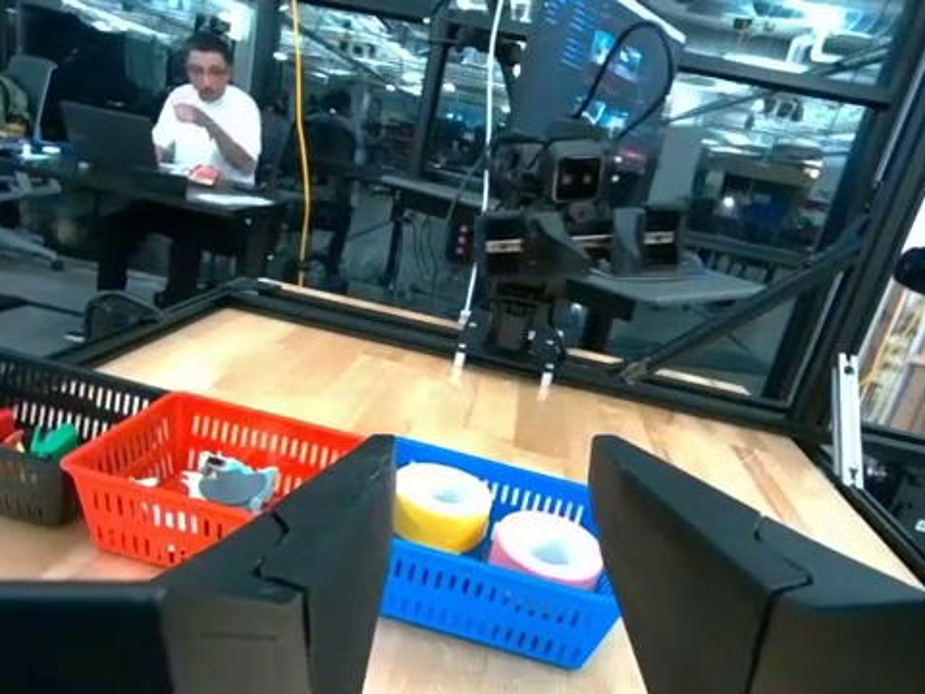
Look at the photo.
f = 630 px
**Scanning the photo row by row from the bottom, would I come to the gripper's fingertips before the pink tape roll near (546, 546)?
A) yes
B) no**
B)

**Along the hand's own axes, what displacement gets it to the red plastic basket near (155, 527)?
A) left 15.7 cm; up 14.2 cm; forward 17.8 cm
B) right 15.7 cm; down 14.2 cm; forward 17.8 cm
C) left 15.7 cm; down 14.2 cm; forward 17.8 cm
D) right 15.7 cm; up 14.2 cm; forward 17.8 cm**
C)

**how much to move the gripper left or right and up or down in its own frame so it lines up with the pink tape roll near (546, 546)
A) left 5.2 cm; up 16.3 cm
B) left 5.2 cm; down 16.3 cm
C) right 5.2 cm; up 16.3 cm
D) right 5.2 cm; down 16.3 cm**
D)

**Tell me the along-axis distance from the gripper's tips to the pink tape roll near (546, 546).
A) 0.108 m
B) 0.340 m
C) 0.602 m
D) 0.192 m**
D)

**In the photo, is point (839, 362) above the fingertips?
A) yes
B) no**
A)

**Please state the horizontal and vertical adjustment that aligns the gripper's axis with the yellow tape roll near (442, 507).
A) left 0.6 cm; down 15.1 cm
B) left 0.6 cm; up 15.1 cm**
A)

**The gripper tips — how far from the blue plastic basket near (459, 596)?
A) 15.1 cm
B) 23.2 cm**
B)

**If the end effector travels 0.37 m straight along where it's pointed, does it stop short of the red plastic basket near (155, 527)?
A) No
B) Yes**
A)

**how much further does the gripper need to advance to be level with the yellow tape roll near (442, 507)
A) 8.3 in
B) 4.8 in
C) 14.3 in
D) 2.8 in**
A)

